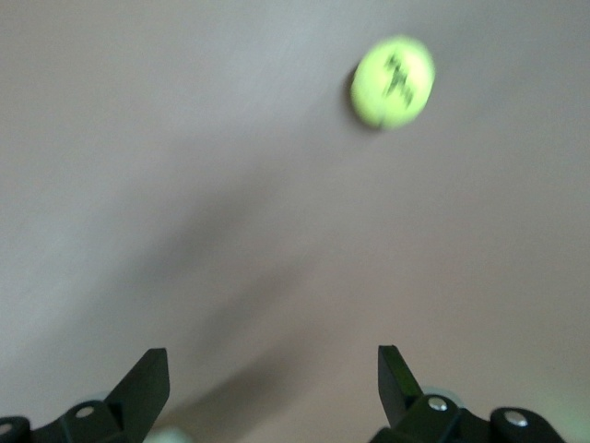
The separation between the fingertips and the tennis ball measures 9.3 in.
